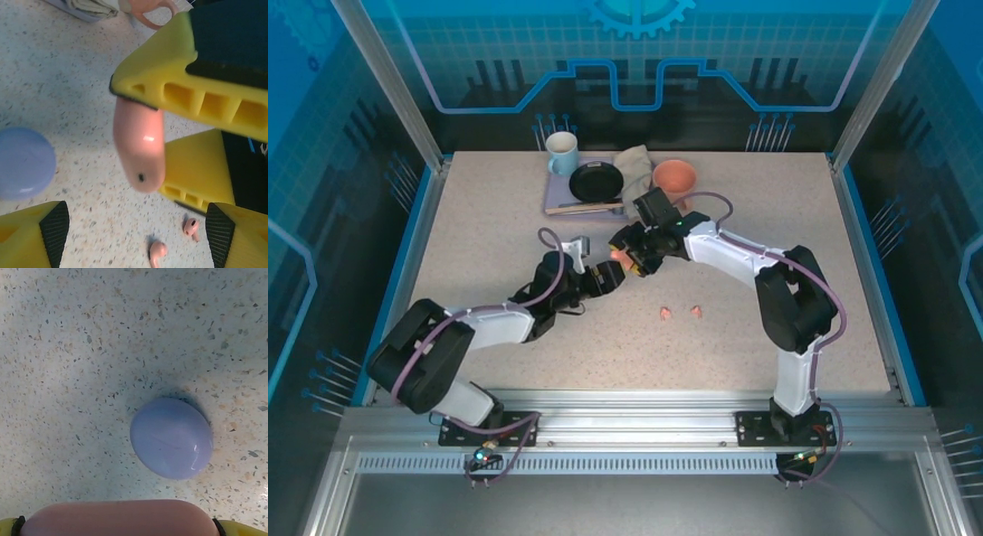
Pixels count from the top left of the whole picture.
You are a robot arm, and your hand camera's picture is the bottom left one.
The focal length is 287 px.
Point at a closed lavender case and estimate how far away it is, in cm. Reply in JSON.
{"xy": [172, 436], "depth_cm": 15.0}
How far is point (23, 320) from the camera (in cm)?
21.3
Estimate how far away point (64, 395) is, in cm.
22.4
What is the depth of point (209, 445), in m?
0.15
